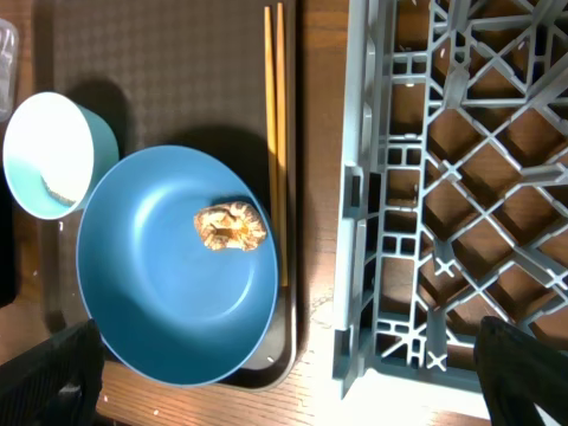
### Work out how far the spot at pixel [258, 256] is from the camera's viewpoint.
Close to 34.0 cm.

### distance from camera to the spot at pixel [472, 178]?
Maybe 28.2 cm.

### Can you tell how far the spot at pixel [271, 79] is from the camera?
Estimated at 32.6 cm.

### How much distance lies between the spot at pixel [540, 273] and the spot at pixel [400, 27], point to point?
That's roughly 20.1 cm.

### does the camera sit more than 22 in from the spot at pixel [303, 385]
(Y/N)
N

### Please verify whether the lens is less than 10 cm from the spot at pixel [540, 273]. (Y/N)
N

